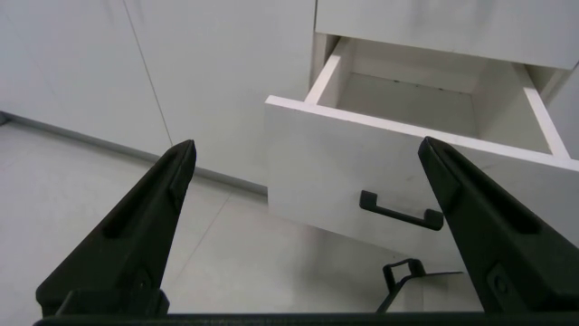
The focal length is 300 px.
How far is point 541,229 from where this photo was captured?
0.266 feet

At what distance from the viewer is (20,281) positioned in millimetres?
707

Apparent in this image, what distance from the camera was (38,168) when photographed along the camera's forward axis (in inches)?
37.53

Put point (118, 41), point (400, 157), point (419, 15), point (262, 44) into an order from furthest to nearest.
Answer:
point (118, 41)
point (262, 44)
point (419, 15)
point (400, 157)

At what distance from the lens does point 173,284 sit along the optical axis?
0.71m

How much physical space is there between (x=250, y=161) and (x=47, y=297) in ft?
2.25

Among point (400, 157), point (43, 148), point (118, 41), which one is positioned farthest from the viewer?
point (43, 148)

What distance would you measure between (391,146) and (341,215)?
14.1cm

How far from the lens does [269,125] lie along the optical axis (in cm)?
35.3

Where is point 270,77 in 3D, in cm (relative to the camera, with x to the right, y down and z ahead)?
(-3.9, -18.1, 57.4)

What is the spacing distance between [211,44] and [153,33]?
136 millimetres

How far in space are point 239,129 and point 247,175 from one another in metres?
0.14

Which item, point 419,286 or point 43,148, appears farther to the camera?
point 43,148

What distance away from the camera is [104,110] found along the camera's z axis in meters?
0.81

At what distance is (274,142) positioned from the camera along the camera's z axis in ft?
1.21

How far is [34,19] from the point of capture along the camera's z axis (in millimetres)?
685

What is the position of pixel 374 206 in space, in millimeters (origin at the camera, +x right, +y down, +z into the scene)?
(107, 46, 371)

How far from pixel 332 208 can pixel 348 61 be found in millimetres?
355

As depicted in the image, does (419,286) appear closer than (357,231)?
No

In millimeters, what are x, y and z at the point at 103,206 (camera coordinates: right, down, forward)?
(-549, 109, 856)

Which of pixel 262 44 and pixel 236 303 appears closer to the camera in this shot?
pixel 262 44

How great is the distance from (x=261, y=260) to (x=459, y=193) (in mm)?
692

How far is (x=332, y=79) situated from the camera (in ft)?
1.60
